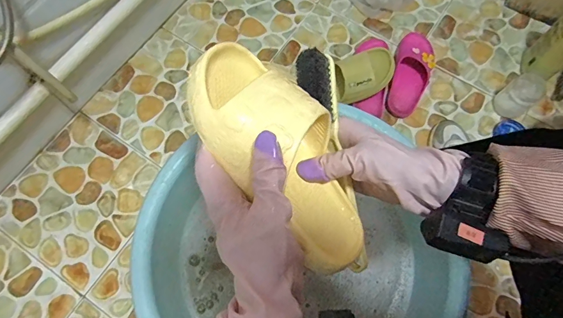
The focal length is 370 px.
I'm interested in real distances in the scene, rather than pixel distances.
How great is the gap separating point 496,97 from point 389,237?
20.23 inches

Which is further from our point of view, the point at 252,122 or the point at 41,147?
the point at 41,147

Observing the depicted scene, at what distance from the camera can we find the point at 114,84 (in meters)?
0.917

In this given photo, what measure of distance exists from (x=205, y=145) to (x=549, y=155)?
31.1cm

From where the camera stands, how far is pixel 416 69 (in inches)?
35.46

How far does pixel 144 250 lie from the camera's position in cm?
49.2

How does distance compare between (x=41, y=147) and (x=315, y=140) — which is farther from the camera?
(x=41, y=147)

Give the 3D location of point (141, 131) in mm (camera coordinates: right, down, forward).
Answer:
(-335, -66, 892)

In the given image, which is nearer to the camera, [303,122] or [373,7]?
[303,122]

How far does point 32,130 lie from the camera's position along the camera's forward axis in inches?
33.03

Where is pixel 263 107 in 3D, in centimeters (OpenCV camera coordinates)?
(-1.5, -4.3, 31.4)

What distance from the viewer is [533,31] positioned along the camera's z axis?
0.949 m

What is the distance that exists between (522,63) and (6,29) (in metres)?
1.055

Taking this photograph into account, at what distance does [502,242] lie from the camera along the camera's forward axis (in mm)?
326

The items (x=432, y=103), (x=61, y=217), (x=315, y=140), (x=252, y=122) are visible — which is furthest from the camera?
(x=432, y=103)

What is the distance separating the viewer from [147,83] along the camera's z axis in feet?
3.038

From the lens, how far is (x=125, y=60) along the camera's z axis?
3.088ft

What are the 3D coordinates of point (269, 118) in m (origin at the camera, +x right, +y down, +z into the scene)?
(-0.010, -0.033, 0.311)

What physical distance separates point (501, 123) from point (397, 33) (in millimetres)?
339

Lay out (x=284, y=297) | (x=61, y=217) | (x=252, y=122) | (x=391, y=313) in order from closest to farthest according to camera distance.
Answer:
(x=284, y=297)
(x=252, y=122)
(x=391, y=313)
(x=61, y=217)

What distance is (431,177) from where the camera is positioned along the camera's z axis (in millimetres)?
340

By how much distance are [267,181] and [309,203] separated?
8.6cm

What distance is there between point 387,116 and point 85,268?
748mm
